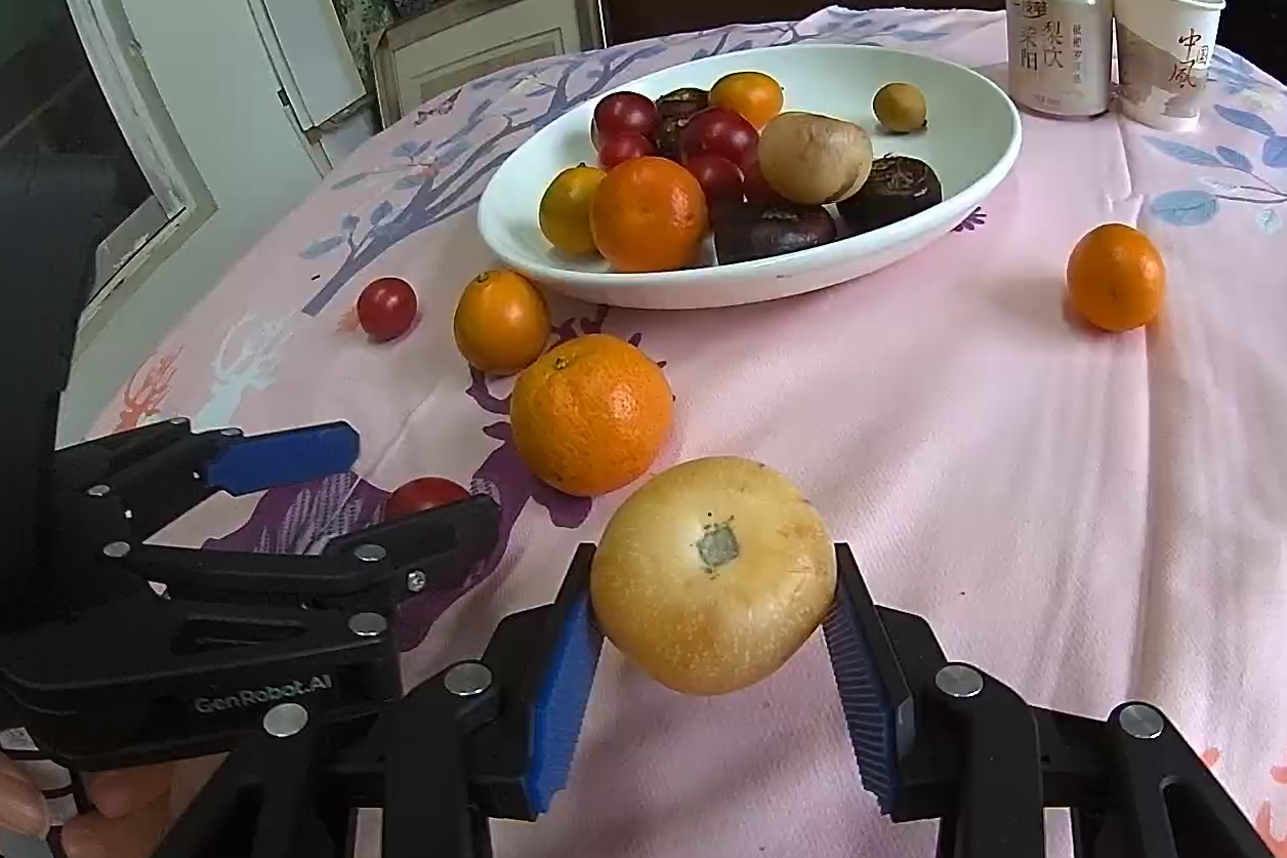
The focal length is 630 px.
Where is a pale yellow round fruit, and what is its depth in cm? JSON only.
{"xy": [714, 570], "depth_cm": 9.8}
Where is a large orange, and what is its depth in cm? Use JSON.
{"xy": [647, 204], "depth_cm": 21.8}
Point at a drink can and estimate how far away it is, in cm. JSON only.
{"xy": [1056, 1], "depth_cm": 25.1}
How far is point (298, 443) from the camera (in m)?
0.177
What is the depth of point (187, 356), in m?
0.334
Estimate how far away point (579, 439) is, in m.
0.163
